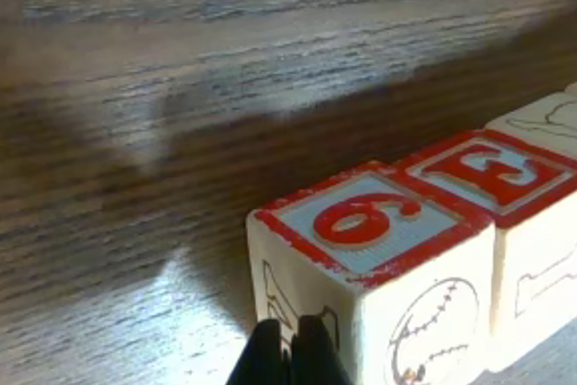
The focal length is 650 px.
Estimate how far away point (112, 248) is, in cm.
9.7
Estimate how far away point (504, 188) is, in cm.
11.3
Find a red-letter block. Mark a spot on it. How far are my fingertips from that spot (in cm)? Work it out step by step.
Where the fingertips would meet: at (288, 352), depth ≈ 9.5 cm
Red-letter block: at (370, 258), depth ≈ 9.4 cm
Ahead = object depth − fingertip depth = 9.4 − 9.5 = -0.1 cm
Right of the fingertips ≈ 1.2 cm
Down from the fingertips ≈ -1.4 cm
Total distance = √(ahead² + right² + down²) = √((-0.1)² + 1.2² + (-1.4)²) = 1.8 cm
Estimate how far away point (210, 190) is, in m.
0.10
